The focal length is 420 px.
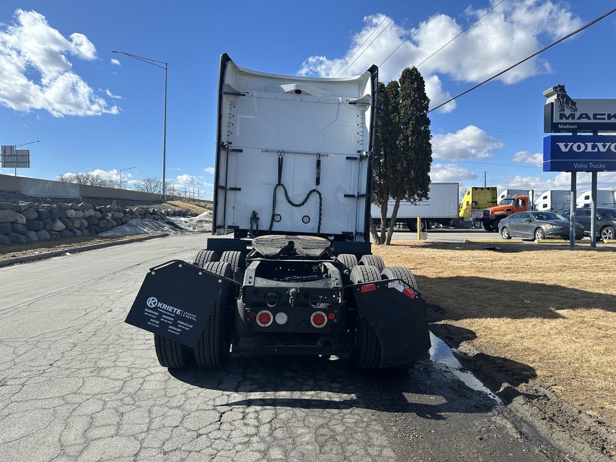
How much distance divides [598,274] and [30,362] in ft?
35.2

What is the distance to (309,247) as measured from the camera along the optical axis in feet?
16.6

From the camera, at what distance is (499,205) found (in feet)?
110

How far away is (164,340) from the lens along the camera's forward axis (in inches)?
157

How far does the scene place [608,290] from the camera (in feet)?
25.4

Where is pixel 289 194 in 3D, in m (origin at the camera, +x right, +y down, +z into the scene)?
(-0.30, -0.57, 6.62)

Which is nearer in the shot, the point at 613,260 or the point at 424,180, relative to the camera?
the point at 613,260

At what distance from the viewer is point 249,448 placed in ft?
9.30

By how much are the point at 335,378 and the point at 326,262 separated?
119cm

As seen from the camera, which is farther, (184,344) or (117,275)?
(117,275)

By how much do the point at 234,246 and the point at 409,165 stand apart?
12136 mm

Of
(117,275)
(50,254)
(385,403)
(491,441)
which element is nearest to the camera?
(491,441)

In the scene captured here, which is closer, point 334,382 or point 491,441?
point 491,441

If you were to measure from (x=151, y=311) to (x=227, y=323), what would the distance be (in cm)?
76

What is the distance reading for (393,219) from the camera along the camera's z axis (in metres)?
17.8

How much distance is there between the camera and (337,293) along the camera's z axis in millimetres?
3795

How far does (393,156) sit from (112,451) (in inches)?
600

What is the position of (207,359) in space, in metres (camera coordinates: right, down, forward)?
(-0.97, 1.23, 4.07)

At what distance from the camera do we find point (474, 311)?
641 centimetres

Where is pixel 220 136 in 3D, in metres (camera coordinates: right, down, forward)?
(-1.29, -1.38, 6.24)

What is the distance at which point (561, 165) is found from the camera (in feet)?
49.4

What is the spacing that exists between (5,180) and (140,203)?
1476 cm

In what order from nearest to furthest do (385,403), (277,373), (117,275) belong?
(385,403), (277,373), (117,275)
